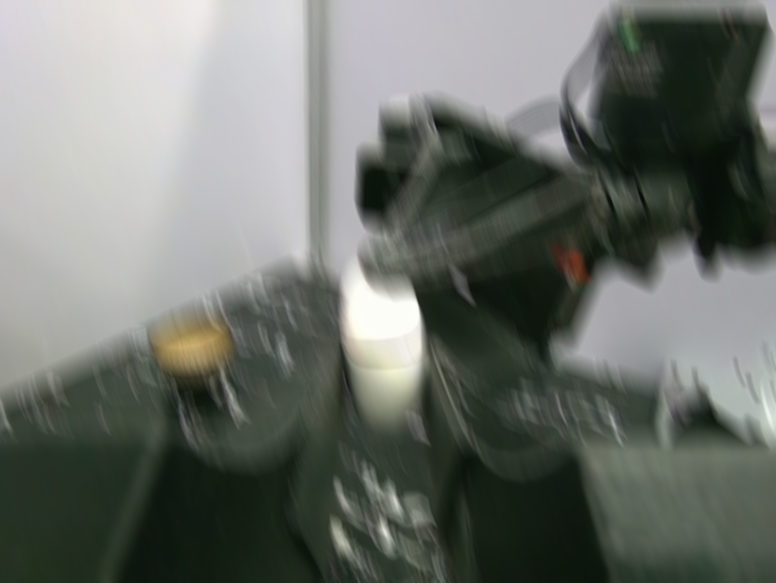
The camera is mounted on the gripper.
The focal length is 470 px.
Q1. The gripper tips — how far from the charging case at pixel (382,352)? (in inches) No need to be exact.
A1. 1 inch

